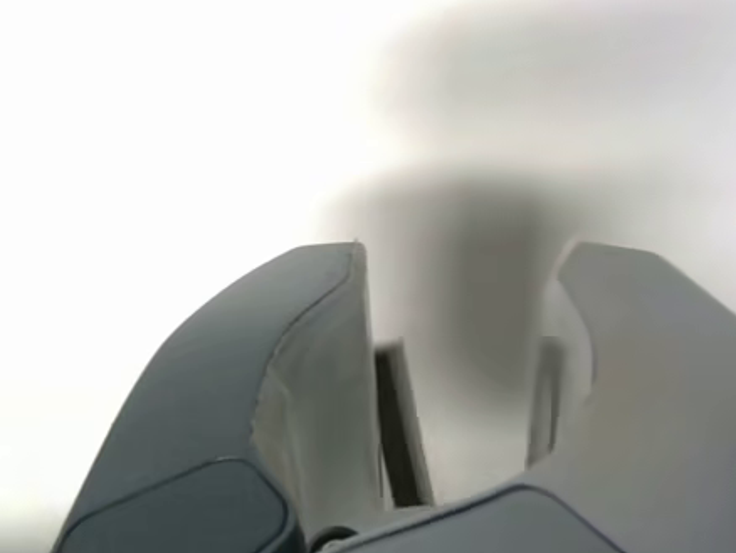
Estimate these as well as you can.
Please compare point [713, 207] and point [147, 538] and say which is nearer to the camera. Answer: Point [147, 538]
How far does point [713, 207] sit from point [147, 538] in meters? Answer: 0.217 m
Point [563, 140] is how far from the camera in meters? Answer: 0.214 m
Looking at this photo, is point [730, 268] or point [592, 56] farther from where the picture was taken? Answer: Point [730, 268]
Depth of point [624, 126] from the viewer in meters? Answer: 0.212 m
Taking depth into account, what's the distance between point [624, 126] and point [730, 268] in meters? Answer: 0.069 m
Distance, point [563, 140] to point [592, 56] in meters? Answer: 0.026 m
